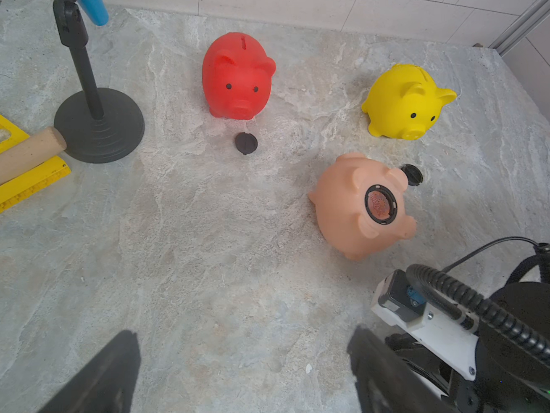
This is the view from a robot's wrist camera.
To get to the red pig @ (238, 64) in this view, which way must the black stand @ (97, 119) slide, left or right? Answer: right
Which way along the image's horizontal axis does the black stand @ (97, 119) need to go to meet the yellow pig @ (406, 101)? Reply with left or right. Answer: right
